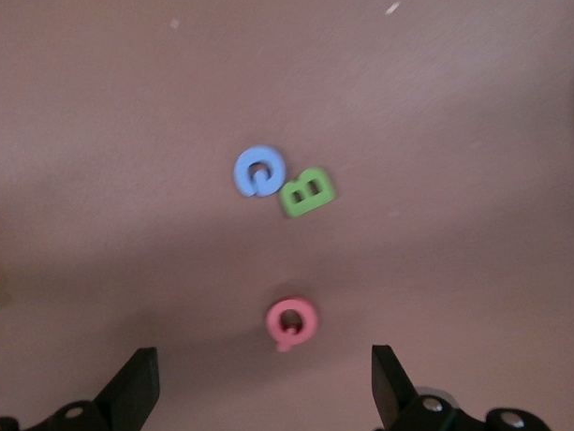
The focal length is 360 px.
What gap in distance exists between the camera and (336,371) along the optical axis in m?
0.252

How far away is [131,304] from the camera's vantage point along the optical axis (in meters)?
0.253

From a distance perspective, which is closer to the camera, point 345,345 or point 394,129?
point 394,129

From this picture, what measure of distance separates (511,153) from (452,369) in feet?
0.492

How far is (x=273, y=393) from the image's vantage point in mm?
257

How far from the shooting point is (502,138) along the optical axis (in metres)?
0.225

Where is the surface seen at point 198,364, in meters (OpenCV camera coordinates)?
(-0.064, 0.106, 0.257)

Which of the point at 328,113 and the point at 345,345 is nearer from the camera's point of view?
the point at 328,113

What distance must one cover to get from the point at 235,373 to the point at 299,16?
0.791 feet

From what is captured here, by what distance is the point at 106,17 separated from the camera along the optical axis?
0.228m

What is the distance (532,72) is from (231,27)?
18.6 centimetres

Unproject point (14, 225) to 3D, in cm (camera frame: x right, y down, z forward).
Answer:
(-18.9, 0.7, 25.0)

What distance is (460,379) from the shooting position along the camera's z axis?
24.8cm

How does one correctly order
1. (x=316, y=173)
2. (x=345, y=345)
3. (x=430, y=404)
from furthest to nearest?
(x=345, y=345) → (x=316, y=173) → (x=430, y=404)

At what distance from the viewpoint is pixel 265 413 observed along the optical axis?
26.0 centimetres

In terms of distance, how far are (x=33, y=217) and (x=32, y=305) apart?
0.064 metres

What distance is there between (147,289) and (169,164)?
0.291 ft

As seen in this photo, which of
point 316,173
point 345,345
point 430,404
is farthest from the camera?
point 345,345

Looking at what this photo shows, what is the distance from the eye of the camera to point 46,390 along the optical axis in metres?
0.266

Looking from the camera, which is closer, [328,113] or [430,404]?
[430,404]

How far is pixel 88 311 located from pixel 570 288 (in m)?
0.330

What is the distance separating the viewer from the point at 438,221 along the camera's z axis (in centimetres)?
23.4

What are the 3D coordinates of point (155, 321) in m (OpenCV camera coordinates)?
(-0.092, 0.075, 0.254)
